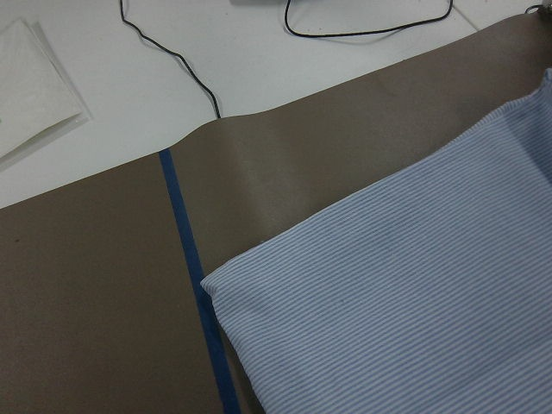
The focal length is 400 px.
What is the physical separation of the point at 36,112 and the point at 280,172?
0.419m

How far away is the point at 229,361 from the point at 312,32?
1.527 feet

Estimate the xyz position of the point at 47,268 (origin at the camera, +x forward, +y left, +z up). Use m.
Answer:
(0.309, 0.177, -0.046)

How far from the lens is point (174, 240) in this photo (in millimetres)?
306

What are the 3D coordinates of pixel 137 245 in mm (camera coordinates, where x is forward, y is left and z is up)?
(308, 107, -28)

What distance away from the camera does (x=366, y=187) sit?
0.968ft

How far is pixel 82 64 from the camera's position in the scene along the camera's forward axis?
59.6 centimetres

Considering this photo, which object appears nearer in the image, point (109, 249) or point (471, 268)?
point (471, 268)

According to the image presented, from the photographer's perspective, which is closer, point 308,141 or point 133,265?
point 133,265

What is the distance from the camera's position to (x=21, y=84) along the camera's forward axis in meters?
0.587

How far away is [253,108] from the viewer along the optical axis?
508 millimetres

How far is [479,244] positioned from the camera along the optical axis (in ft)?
0.884

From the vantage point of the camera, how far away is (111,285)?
0.294m

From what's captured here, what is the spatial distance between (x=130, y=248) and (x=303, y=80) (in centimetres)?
32.4

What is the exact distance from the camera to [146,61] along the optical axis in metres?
0.579

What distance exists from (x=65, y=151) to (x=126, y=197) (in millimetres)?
243

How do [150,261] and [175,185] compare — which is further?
[175,185]

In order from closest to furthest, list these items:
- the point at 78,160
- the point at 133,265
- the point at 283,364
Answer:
the point at 283,364 < the point at 133,265 < the point at 78,160

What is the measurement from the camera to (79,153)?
509 mm

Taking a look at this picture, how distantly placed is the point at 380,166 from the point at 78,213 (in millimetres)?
247

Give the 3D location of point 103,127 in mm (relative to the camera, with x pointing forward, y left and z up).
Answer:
(527, 228, 108)

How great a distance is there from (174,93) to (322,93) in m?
0.260

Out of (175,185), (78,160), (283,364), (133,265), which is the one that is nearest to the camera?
(283,364)
